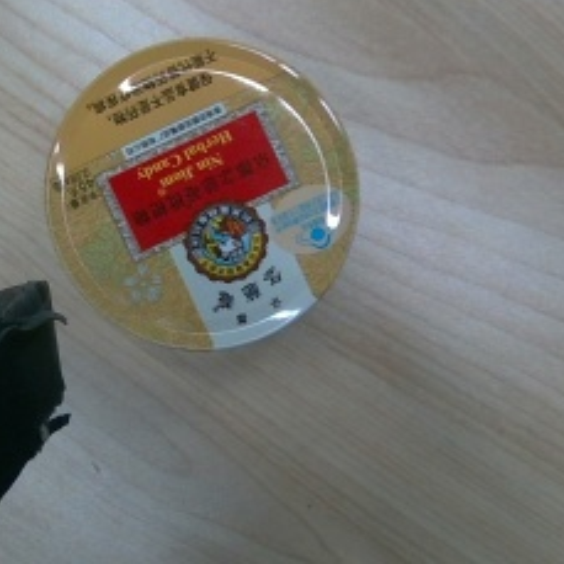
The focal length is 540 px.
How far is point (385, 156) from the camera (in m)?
0.144
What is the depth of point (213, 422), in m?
0.141
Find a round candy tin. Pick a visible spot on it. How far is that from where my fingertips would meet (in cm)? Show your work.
Where the fingertips would meet: pixel (319, 299), depth ≈ 11.2 cm
Round candy tin: pixel (203, 176), depth ≈ 11.8 cm
Forward = object depth - fingertip depth = 11.8 - 11.2 = 0.6 cm
Right of the fingertips ≈ -2.5 cm
Down from the fingertips ≈ -2.7 cm
Distance = √(forward² + right² + down²) = √(0.6² + (-2.5)² + (-2.7)²) = 3.7 cm
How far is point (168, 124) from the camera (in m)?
0.117
